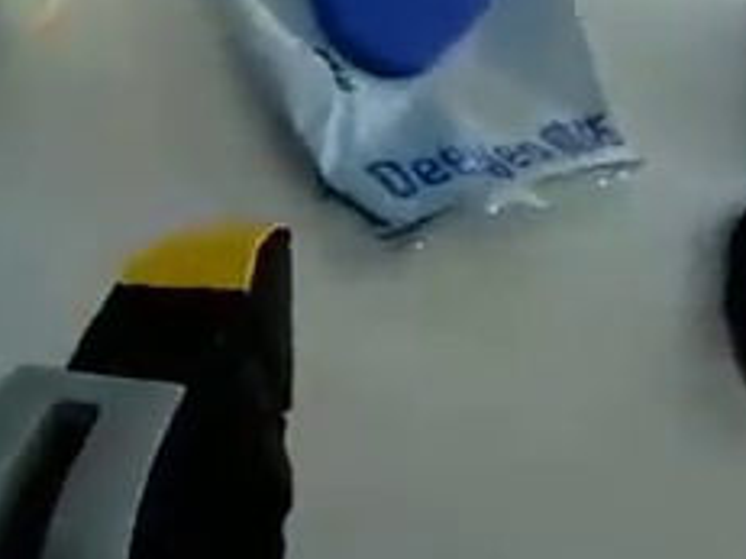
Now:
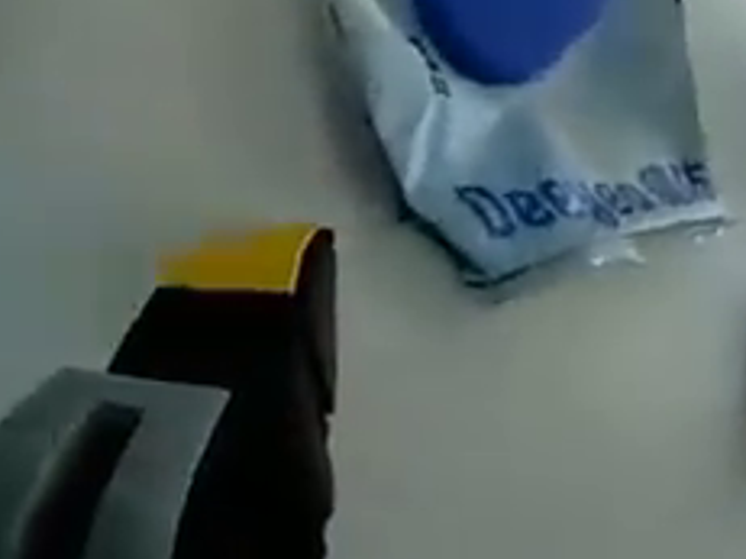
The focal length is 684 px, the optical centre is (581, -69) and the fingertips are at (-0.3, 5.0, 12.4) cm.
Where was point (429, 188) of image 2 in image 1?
[343, 169]
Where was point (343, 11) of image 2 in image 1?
[255, 38]
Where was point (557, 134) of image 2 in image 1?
[457, 109]
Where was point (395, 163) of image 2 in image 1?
[312, 152]
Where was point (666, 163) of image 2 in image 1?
[569, 119]
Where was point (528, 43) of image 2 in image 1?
[421, 38]
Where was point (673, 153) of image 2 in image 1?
[574, 110]
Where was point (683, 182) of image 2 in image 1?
[586, 133]
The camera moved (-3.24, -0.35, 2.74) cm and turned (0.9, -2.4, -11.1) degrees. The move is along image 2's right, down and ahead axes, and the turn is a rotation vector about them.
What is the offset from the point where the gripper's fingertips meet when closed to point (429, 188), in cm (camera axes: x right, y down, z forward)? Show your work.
Match in image 1: (343, 169)
Lens distortion: too large to triangulate
Depth by eye ≈ 13.3 cm
Right of the camera ≈ -3.2 cm
Down from the camera ≈ 5.4 cm
From the fingertips = (right, down, depth) − fingertips = (-3.2, 5.4, 13.3) − (-0.3, 5.0, 12.4) = (-2.9, 0.4, 0.9) cm
Between the fingers? maybe
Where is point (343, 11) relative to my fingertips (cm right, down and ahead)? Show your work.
Match in image 1: (255, 38)
Lens distortion: too large to triangulate
Depth by eye ≈ 14.5 cm
Right of the camera ≈ -5.3 cm
Down from the camera ≈ 1.8 cm
From the fingertips = (right, down, depth) − fingertips = (-5.3, 1.8, 14.5) − (-0.3, 5.0, 12.4) = (-5.0, -3.2, 2.1) cm
Between the fingers? no
